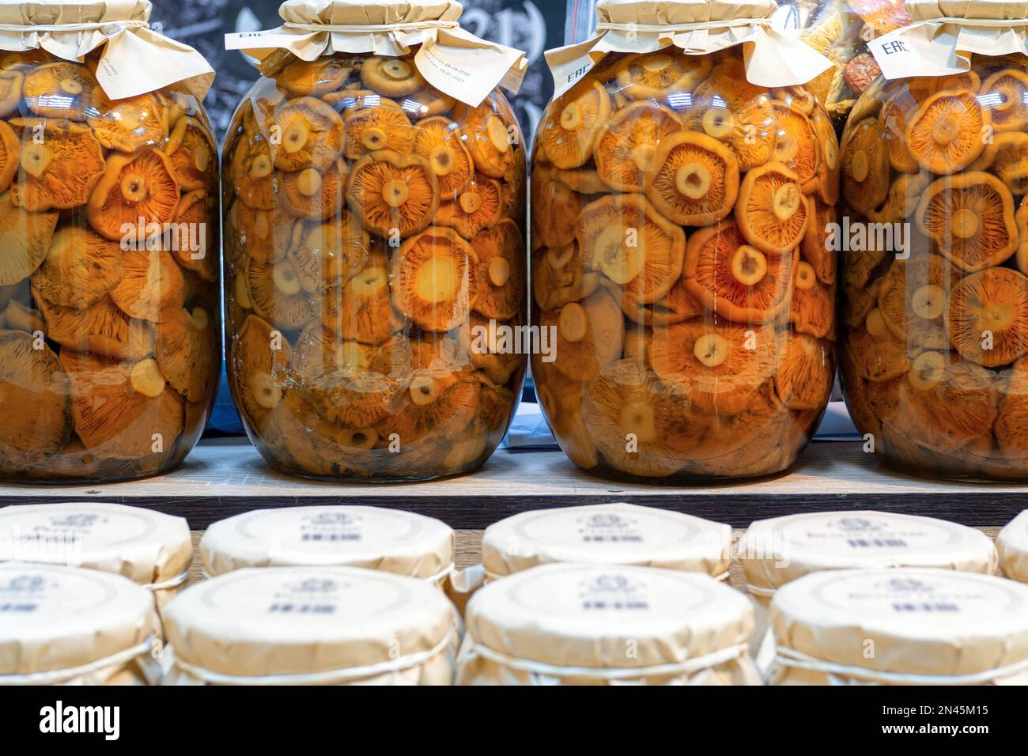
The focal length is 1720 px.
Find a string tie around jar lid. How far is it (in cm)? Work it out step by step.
Location: (603, 670)
Endpoints: (458, 663), (746, 654)
Size in the image = sqrt((746 - 458)^2 + (663 - 654)^2) = 288 px
Physical size: about 9.1 cm
Depth = focal length * physical size / size in the image = 1720 * 9.1 / 288 = 54.3 cm
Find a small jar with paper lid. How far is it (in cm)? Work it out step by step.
Location: (606, 629)
Endpoints: (466, 628), (753, 628)
Size in the image = 753 - 466 = 287 px
Physical size: about 9.2 cm
Depth = focal length * physical size / size in the image = 1720 * 9.2 / 287 = 55.1 cm
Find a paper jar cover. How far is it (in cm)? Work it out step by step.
Location: (305, 620)
Endpoints: (165, 626), (453, 614)
Size in the image = sqrt((453 - 165)^2 + (626 - 614)^2) = 288 px
Physical size: about 9.2 cm
Depth = focal length * physical size / size in the image = 1720 * 9.2 / 288 = 54.9 cm
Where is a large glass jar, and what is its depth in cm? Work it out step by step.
Location: (682, 269)
Endpoints: (677, 50), (689, 478)
Size in the image = sqrt((689 - 677)^2 + (478 - 50)^2) = 428 px
Physical size: about 21.3 cm
Depth = focal length * physical size / size in the image = 1720 * 21.3 / 428 = 85.6 cm
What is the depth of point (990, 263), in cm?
84.0
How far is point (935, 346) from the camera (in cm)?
85.5
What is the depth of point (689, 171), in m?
0.83
